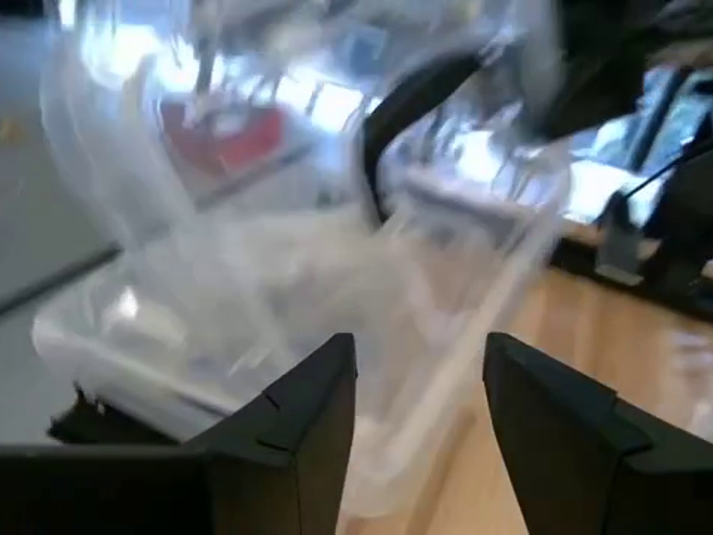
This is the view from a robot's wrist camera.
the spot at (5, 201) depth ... 207.7 cm
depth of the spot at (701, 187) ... 51.1 cm
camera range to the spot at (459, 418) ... 40.2 cm
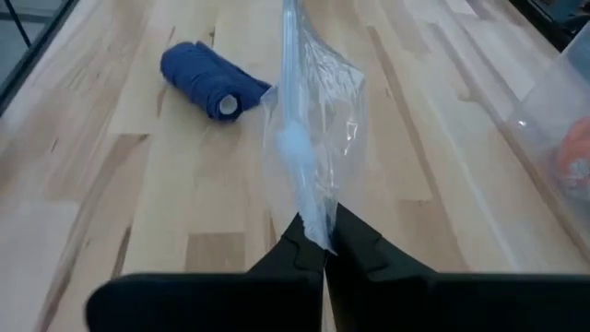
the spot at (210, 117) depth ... 29.0 cm
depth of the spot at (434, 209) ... 27.1 cm
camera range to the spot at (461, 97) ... 37.5 cm
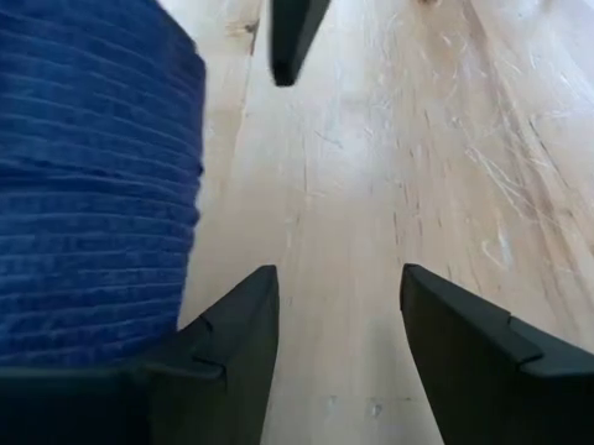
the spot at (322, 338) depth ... 11.6 cm
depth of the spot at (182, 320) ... 11.6 cm
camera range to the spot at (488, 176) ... 16.0 cm
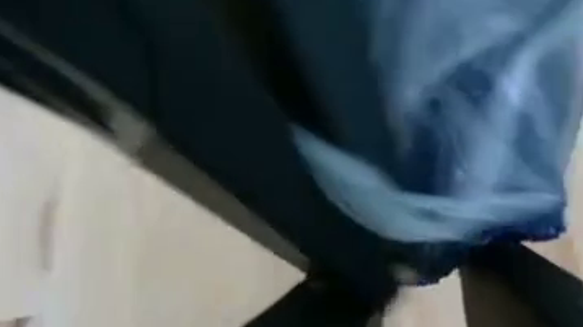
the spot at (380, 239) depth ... 6.6 cm
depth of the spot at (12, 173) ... 31.7 cm
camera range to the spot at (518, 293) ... 7.1 cm
